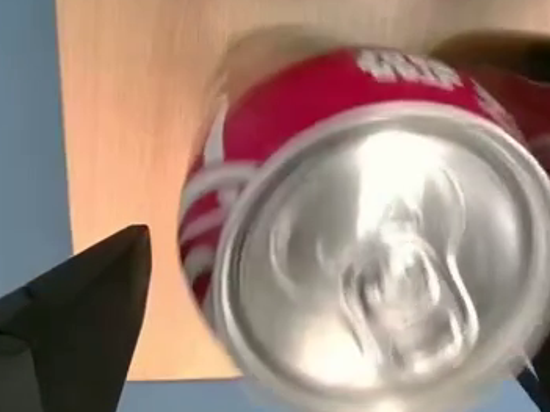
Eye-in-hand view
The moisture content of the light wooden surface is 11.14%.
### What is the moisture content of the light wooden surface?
The moisture content of the light wooden surface is 11.14%.

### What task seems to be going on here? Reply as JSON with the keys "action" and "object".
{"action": "grasping or moving", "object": "red drink can"}

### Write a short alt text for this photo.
A blurry close-up from above of a red and white drink can with a silver top, near a black gripper.

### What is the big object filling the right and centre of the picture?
a red drink can

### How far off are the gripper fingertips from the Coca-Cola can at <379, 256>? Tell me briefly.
The fingertips are 0.036 m from the Coca-Cola can at <379, 256>.

